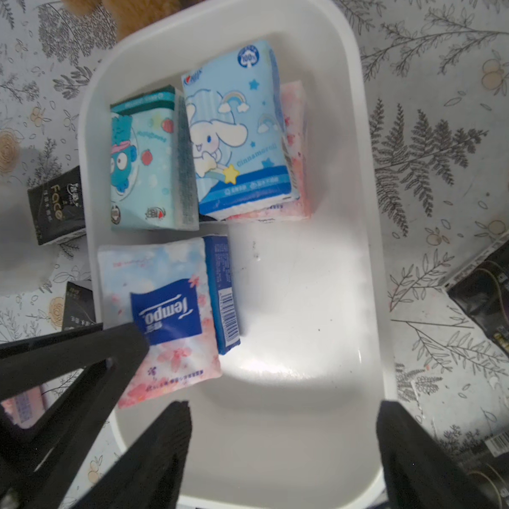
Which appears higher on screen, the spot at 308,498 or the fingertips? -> the fingertips
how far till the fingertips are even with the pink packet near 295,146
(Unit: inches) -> approx. 4.4 in
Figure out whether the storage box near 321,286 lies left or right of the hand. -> right
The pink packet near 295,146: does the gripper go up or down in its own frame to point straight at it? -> up
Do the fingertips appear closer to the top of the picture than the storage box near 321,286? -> nope
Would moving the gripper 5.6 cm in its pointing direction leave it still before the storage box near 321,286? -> yep
